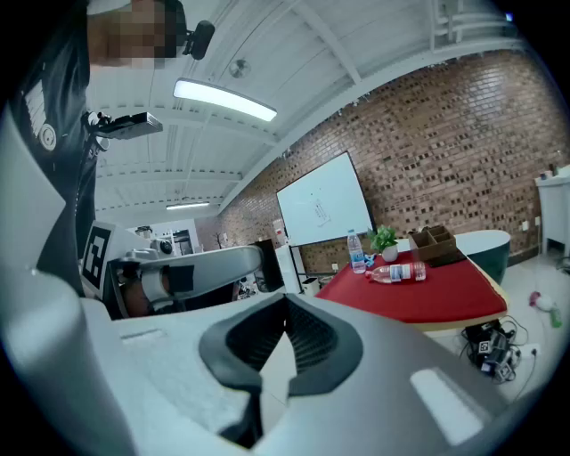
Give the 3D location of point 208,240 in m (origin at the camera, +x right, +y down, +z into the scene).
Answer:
(-3.104, 0.560, 4.988)

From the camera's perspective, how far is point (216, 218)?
525.5cm

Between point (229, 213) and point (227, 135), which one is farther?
point (229, 213)

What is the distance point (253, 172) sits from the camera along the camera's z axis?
3.027 m

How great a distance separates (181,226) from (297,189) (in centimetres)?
515.3

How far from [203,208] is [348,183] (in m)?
5.049

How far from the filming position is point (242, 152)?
2666 millimetres

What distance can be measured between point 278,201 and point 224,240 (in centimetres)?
384.8

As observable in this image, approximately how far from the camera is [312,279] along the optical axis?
7.291ft

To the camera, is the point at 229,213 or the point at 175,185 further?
the point at 229,213

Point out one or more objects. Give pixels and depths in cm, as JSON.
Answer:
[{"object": "fallen bottle", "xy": [397, 272], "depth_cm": 39.1}]

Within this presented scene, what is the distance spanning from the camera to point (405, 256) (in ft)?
1.898

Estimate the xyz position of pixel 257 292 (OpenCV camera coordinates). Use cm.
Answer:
(-60.9, 143.6, 273.9)

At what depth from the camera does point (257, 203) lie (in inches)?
121.33

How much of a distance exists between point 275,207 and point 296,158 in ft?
3.277

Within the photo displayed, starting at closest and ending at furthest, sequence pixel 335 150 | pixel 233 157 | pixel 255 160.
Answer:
pixel 335 150, pixel 233 157, pixel 255 160

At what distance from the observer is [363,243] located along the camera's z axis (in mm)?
1607

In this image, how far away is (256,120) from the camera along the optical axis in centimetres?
190.5
